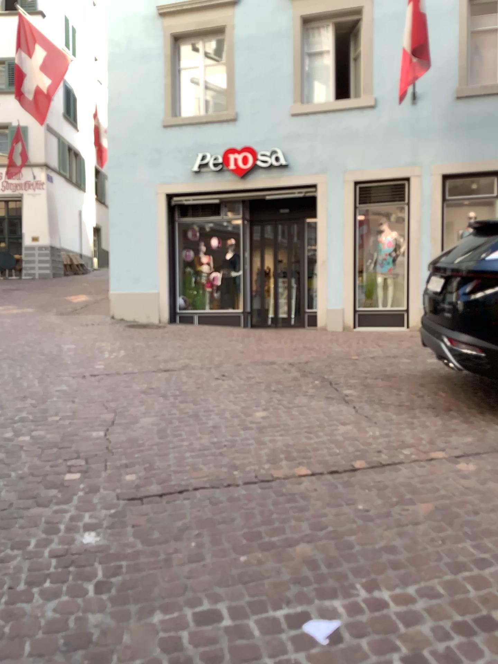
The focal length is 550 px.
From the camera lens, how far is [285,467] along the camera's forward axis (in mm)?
3400

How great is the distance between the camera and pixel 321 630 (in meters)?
1.94

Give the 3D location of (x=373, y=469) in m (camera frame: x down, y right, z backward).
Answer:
(0.85, 0.75, -3.33)

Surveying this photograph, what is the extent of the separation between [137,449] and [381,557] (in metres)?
1.86

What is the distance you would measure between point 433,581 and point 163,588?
3.57ft

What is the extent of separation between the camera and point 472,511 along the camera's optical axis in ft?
9.14

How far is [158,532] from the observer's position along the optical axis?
265cm

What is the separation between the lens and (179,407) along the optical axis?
4566mm

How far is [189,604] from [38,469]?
1.64 metres

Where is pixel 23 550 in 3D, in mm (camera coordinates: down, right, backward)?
(994, -1025, -2475)

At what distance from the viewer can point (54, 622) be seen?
2008 mm

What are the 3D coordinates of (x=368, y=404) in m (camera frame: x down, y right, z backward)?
(0.63, 1.00, -4.63)

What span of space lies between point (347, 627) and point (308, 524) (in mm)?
751

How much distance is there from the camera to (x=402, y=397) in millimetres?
4836

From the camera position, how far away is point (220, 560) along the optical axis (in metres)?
2.40

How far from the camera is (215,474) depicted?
3.29 metres
